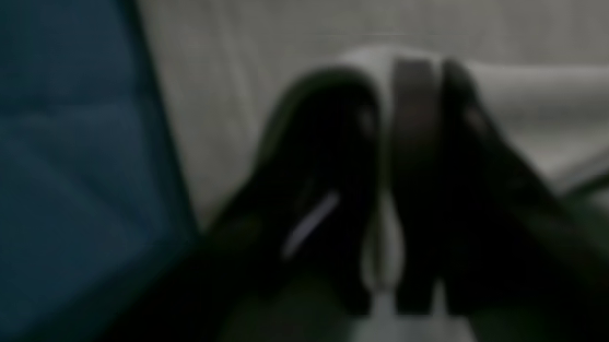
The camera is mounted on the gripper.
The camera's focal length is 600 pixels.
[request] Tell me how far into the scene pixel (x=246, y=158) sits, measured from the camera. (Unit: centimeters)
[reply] Roughly 15.4 cm from the viewpoint.
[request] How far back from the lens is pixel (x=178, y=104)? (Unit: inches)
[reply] The depth is 6.2 in.
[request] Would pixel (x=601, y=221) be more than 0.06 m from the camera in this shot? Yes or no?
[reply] yes
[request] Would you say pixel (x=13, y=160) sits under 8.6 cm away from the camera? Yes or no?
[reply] no
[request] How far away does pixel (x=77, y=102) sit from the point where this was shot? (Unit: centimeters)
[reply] It's roughly 15.8 cm from the lens.
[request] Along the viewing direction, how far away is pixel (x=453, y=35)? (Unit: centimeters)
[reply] Estimated at 15.4 cm.
